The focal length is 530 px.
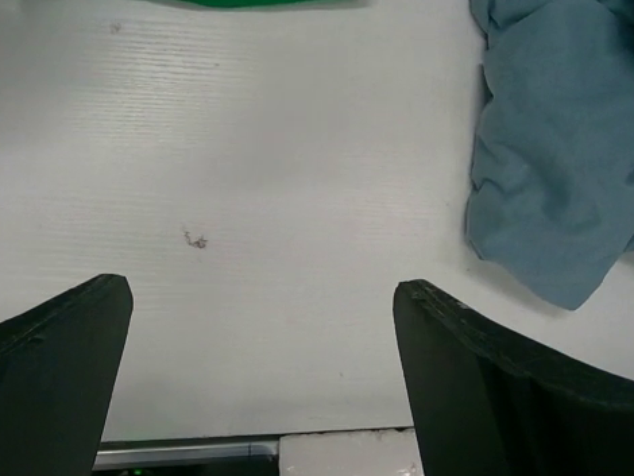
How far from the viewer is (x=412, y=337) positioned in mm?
134

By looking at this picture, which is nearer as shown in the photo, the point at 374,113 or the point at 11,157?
the point at 11,157

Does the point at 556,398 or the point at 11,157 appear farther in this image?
the point at 11,157

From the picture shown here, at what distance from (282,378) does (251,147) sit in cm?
17.0

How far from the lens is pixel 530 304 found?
44.0 centimetres

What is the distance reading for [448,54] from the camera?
1.378 ft

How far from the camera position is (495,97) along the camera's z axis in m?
0.40

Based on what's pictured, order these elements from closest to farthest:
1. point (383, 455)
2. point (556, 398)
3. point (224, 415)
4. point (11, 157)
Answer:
point (556, 398) → point (11, 157) → point (224, 415) → point (383, 455)

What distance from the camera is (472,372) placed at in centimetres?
9.3

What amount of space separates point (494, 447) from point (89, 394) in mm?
86

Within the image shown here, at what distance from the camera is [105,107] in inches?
13.89

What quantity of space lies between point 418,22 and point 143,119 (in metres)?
0.23

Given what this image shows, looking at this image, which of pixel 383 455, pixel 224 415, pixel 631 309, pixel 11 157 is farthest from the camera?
pixel 631 309

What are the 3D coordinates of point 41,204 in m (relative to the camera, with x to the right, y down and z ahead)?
(-0.187, -0.023, 0.342)

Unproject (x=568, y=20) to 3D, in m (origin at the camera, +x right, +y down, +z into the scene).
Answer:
(0.177, -0.154, 0.380)

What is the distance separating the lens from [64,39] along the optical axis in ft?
1.13

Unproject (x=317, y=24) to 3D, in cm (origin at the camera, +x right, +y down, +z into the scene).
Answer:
(0.0, -16.0, 39.2)

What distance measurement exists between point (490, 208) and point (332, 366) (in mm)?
164

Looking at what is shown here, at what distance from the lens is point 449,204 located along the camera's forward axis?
421mm

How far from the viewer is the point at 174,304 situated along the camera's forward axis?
366 mm

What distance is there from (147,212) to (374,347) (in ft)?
0.64

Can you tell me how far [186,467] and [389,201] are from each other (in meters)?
0.24

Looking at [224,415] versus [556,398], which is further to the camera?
[224,415]
